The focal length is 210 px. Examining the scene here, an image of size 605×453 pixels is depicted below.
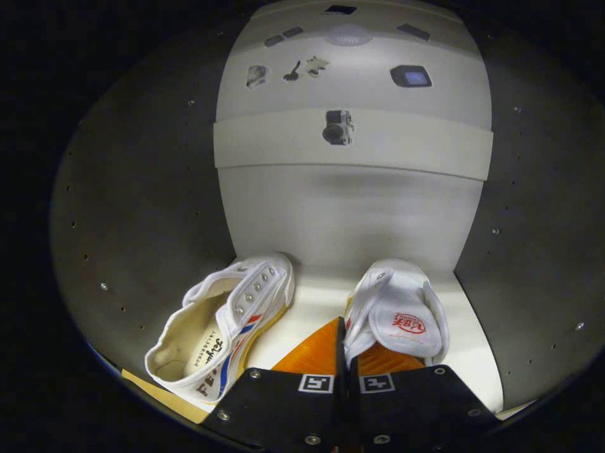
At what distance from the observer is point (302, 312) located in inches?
8.54

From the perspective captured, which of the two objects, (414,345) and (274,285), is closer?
(414,345)

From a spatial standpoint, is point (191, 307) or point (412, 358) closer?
point (412, 358)

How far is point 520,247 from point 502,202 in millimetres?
60

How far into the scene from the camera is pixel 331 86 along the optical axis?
174mm

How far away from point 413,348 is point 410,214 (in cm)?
17.7

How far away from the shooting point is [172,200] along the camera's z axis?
0.619ft

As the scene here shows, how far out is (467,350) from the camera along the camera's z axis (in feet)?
0.39

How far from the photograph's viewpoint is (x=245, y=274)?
0.580 feet

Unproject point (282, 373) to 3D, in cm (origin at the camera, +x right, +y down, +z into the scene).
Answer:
(-1.3, 6.9, 6.4)

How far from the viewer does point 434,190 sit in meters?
0.19

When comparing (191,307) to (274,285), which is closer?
(191,307)

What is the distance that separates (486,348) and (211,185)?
0.39 meters

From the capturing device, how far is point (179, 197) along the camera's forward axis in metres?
0.20

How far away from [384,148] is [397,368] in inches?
8.45

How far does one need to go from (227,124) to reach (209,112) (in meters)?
0.04

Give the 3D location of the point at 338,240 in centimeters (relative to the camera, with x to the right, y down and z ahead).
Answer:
(4.5, 1.9, 25.5)

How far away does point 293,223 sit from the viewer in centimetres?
26.0

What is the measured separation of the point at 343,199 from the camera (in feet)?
0.75

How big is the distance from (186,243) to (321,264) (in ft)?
0.59

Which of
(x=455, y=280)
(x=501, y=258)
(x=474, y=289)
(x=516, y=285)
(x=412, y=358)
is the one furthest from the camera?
(x=455, y=280)

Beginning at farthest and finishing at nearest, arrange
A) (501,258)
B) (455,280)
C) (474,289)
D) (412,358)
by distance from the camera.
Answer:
1. (455,280)
2. (474,289)
3. (501,258)
4. (412,358)

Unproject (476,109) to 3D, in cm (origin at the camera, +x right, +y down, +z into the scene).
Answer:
(18.3, -16.0, 13.1)
